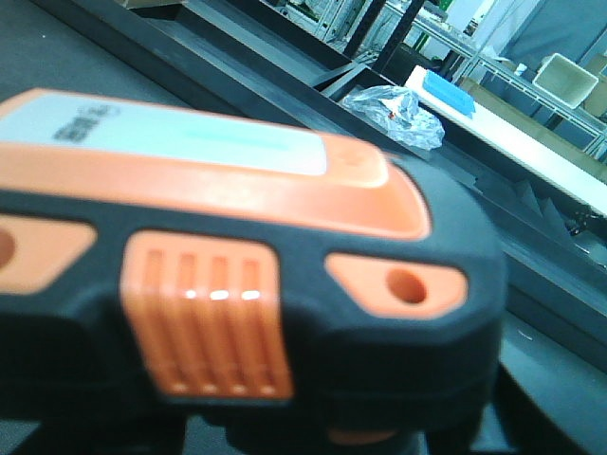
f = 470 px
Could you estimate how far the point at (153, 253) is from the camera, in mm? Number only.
61
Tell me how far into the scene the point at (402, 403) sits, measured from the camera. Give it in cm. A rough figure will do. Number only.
6
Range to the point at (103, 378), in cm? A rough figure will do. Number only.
6
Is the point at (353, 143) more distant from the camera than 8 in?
no
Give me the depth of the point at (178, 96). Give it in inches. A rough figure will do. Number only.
30
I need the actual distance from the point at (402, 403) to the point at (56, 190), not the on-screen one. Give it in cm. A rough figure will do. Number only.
6
